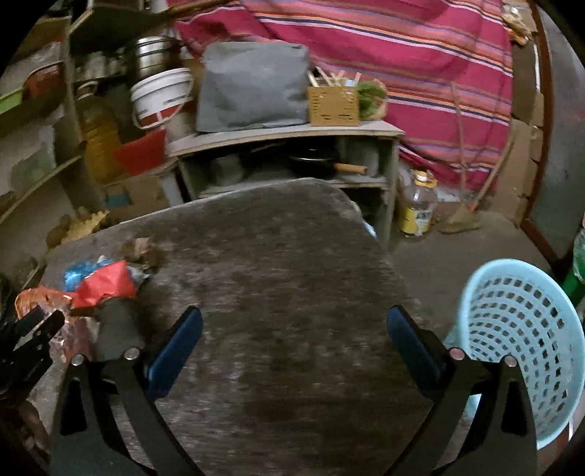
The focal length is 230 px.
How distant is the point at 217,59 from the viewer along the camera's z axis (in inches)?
22.40

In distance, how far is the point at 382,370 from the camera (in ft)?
0.474

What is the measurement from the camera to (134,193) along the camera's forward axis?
0.622m

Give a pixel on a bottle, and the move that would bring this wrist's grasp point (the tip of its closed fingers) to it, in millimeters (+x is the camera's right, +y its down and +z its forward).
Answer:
[417, 204], offset (559, -198, 773)

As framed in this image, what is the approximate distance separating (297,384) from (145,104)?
1.049 meters

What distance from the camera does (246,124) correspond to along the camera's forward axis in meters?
0.710

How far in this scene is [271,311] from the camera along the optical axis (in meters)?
0.205

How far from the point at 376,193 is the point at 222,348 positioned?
80.6cm

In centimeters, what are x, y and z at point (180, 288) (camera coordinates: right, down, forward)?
(-13.4, 5.7, 23.9)

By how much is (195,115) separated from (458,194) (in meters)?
1.456

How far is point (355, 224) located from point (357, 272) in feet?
0.297

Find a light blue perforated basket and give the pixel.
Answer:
(522, 337)

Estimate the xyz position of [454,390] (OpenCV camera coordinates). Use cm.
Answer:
(5.0, 4.6, 4.4)

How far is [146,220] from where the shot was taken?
365mm

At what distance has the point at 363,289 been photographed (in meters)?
0.210

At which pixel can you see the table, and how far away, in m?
[292, 256], 0.260 m

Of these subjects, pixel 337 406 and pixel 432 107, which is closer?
pixel 337 406

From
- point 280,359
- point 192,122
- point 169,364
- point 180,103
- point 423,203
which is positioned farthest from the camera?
point 423,203

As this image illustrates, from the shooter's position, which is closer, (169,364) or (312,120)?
(169,364)

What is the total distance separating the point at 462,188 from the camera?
0.992 meters
